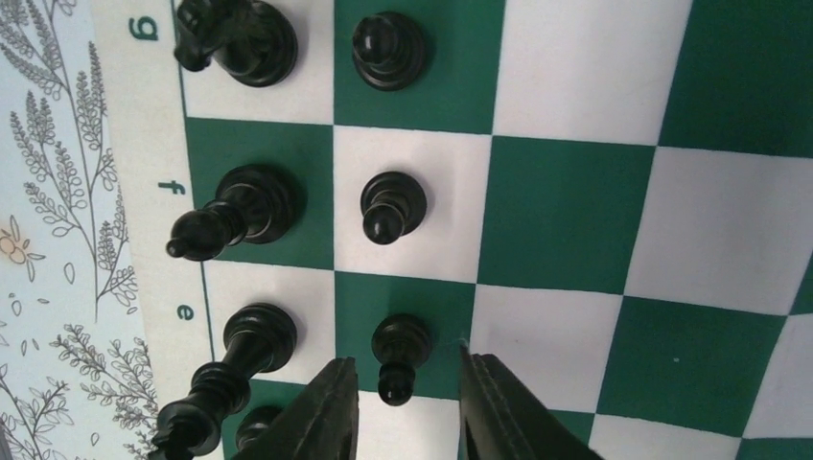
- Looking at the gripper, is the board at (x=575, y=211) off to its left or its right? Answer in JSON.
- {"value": "right"}
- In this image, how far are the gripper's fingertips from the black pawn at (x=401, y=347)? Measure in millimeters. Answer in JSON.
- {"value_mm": 10}
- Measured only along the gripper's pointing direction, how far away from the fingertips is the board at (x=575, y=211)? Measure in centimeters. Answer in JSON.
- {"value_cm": 2.0}
